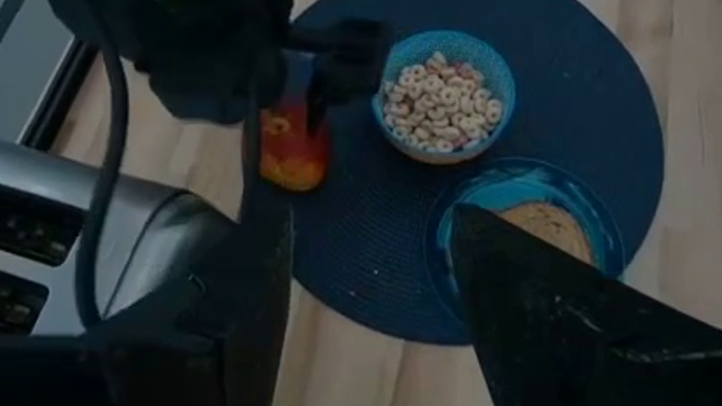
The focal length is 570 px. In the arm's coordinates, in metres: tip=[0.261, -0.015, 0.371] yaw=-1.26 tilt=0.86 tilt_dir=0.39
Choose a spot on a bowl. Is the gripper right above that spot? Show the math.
Bowl: at (464, 49)
Going straight down, the gripper lands at: (393, 397)
Offset right in the picture ≈ 0.080 m
Offset up in the picture ≈ 0.277 m
Picture right, in the arm's axes = (cos(yaw), sin(yaw)) = (cos(-1.26), sin(-1.26)) = (0.306, -0.952)
Picture up, in the arm's axes = (-sin(yaw), cos(yaw)) = (0.952, 0.306)
Move = offset right · picture right + offset up · picture up = 0.080 · (0.306, -0.952) + 0.277 · (0.952, 0.306) = (0.288, 0.009) m
Target = tip + move = (0.261, -0.015) + (0.288, 0.009) = (0.549, -0.006) m
Length of the move = √(0.288² + 0.009²) = 0.288 m
Lined up (within 0.02 m)? 0.288 ≥ 0.02, so no
